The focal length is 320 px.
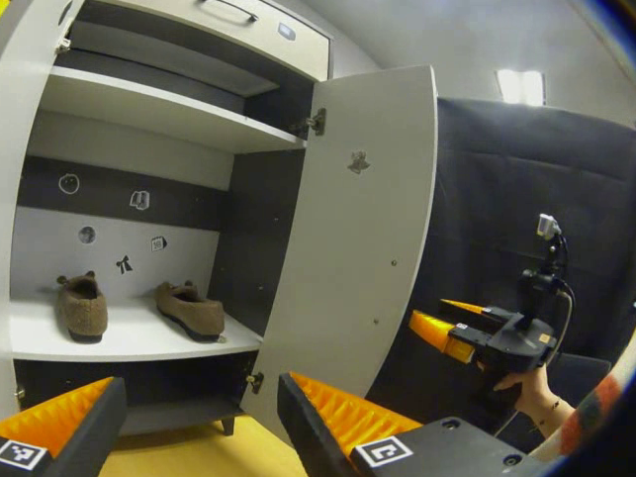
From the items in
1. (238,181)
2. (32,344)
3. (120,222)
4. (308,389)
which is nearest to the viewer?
(308,389)

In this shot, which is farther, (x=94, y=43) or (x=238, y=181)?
(x=238, y=181)

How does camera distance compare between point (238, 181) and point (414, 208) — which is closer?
point (414, 208)

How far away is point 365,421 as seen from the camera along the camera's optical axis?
103 millimetres

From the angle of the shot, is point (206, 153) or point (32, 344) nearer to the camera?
point (32, 344)

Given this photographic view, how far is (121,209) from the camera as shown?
0.600 m

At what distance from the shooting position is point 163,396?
591mm

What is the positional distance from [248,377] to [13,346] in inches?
19.11

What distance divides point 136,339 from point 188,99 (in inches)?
19.08

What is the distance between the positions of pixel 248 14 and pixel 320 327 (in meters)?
0.654

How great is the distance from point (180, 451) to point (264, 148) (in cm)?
83.8

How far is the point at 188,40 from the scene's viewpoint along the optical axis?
0.434 metres

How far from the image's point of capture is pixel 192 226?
0.740 metres

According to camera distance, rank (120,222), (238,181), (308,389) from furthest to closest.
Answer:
(238,181) → (120,222) → (308,389)

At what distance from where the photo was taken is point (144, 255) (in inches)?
26.14

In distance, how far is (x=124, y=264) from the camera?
630 millimetres

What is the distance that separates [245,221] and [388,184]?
1.263 ft

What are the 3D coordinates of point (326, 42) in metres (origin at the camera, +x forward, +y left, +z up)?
(0.592, -0.066, 0.489)

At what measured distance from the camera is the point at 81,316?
0.377 metres

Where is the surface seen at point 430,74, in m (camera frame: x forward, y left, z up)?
(0.445, -0.219, 0.294)

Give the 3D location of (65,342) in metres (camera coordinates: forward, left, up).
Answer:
(0.360, 0.383, -0.202)

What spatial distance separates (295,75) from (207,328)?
599mm

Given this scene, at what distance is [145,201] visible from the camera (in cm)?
64.0
